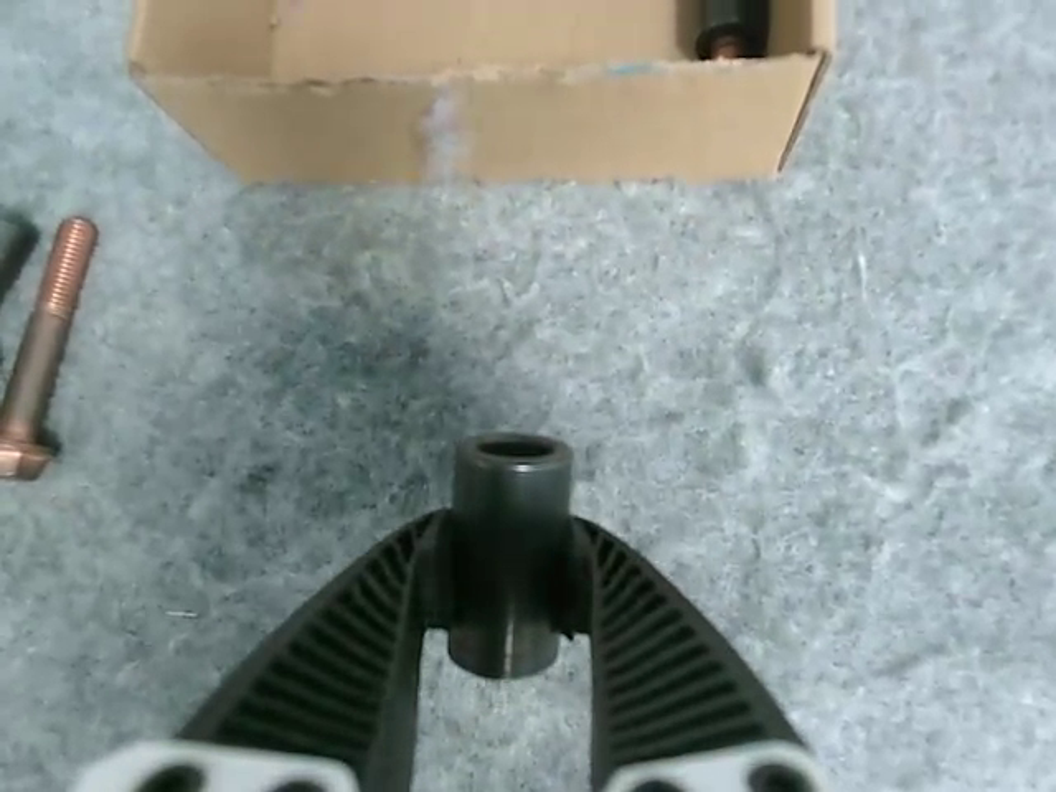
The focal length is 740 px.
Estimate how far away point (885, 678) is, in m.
0.168
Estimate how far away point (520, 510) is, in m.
0.116
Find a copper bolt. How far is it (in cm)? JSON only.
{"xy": [23, 454], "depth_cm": 19.1}
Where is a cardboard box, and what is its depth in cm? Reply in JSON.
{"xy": [339, 91], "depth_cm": 16.2}
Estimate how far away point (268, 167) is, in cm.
19.9
